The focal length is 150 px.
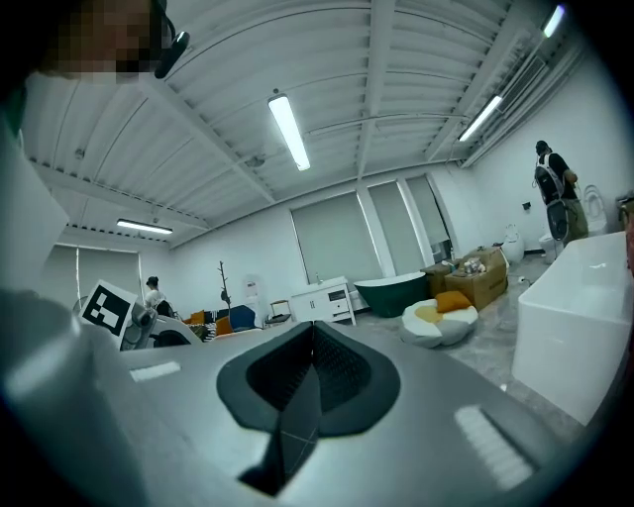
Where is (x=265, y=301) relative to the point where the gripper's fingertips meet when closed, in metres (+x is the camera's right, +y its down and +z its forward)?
(-1.031, 1.188, 3.068)

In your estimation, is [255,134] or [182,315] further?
[182,315]

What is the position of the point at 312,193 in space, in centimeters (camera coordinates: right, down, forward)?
(0.3, -120.1, 332.5)

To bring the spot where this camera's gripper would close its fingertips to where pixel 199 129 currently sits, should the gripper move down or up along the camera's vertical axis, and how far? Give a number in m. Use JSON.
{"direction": "up", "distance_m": 1.260}

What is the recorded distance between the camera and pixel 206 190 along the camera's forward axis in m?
2.313

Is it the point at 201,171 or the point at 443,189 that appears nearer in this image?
the point at 201,171

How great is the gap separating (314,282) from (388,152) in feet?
10.284

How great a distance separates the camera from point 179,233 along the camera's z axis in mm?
3447

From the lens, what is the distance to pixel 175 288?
362.0 centimetres

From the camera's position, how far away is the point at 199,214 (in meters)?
2.939

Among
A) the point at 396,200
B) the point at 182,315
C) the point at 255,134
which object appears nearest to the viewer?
the point at 255,134

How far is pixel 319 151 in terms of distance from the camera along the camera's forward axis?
2235mm

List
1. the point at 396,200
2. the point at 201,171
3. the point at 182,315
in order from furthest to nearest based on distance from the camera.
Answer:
1. the point at 182,315
2. the point at 396,200
3. the point at 201,171

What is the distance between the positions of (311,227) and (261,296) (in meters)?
1.929

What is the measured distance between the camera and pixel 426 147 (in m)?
2.460

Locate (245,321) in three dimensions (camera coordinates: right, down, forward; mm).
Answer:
(-1070, 1200, 2137)

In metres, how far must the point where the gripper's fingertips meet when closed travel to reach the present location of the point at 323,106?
2.196

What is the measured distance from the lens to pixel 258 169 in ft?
7.498

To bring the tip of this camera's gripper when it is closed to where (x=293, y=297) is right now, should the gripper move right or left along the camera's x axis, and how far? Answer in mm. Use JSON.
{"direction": "left", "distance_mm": 321}

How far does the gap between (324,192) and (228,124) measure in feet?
7.673

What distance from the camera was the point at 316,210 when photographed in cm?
332.7

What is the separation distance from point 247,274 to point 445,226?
474.5 cm

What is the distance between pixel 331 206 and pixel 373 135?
166.4 cm

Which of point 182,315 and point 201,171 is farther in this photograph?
point 182,315

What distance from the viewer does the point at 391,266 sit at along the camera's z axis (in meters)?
2.846

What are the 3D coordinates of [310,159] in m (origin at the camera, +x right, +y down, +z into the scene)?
(-0.031, -1.495, 2.400)

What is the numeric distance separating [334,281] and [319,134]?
8.182 ft
